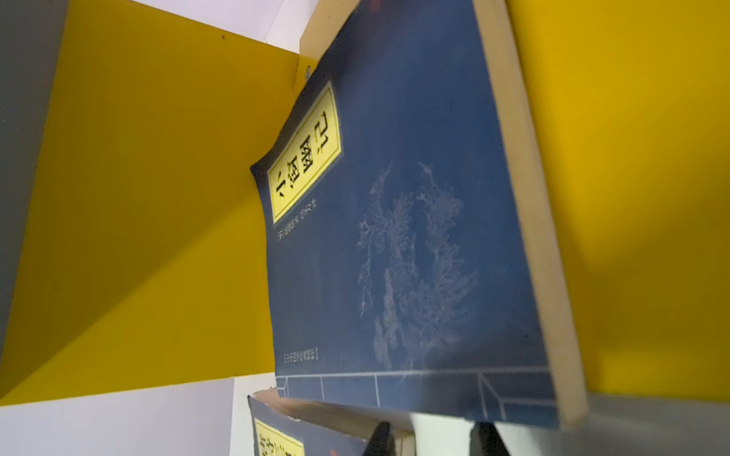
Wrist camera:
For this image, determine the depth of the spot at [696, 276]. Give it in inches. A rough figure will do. 2 in.
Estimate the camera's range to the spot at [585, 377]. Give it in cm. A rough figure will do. 7 cm.
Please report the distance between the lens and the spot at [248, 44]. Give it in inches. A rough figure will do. 11 in.
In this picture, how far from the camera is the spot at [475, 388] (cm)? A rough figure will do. 9 cm.
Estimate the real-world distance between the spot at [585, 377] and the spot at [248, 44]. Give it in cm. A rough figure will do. 28 cm.
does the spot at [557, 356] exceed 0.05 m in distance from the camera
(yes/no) Yes.
